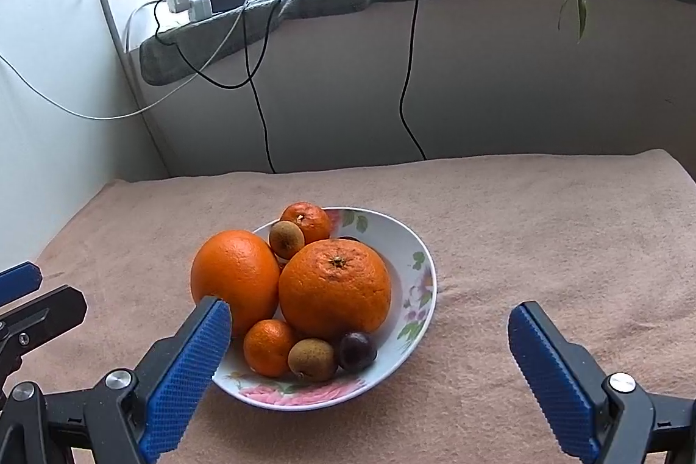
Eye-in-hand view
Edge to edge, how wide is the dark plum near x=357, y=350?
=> 0.9 inches
